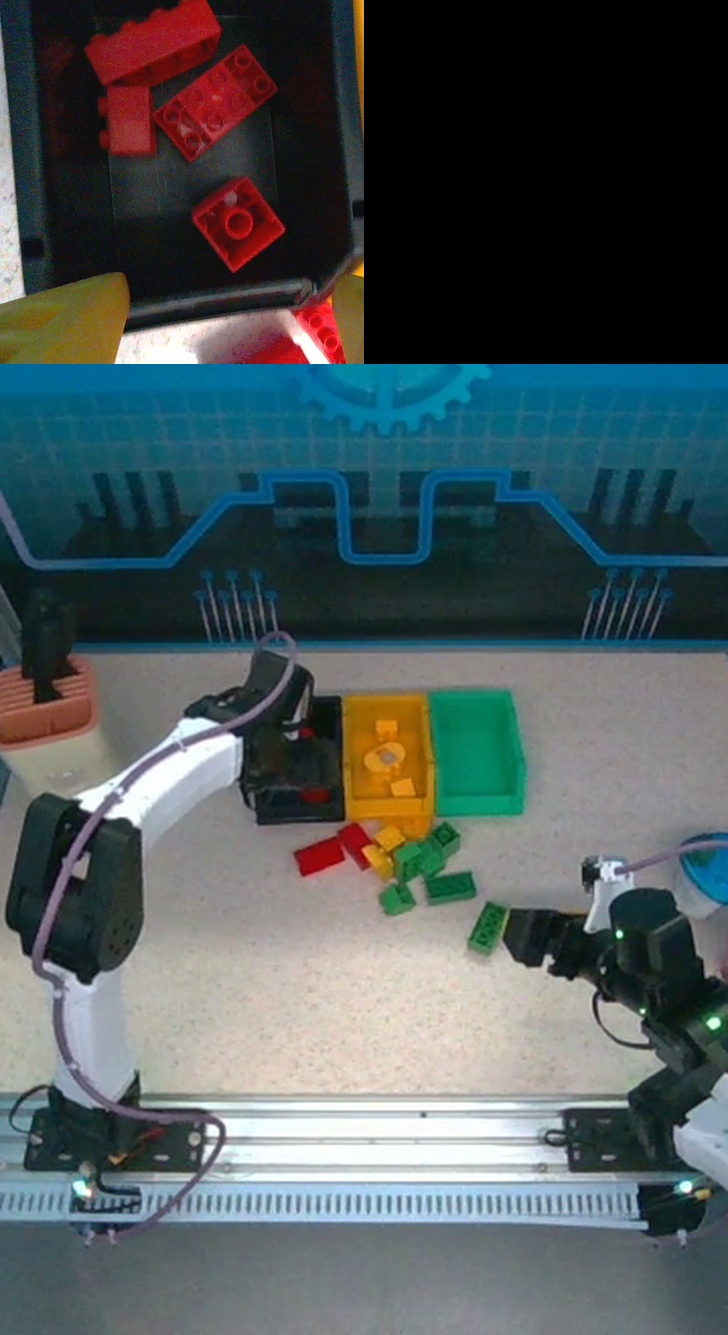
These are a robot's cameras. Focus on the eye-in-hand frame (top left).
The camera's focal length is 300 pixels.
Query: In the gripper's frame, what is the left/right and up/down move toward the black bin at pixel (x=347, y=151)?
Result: right: 4.2 cm and up: 3.4 cm
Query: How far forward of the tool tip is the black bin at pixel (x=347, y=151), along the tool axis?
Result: ~3.4 cm
